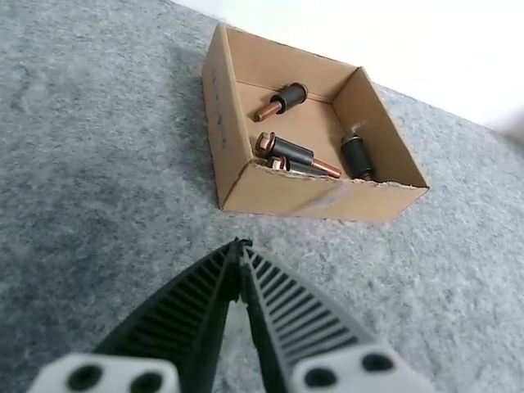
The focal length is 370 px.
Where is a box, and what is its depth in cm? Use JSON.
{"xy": [246, 192], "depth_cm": 23.1}
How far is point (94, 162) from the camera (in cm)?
22.9
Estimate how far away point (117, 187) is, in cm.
22.5
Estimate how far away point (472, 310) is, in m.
0.285
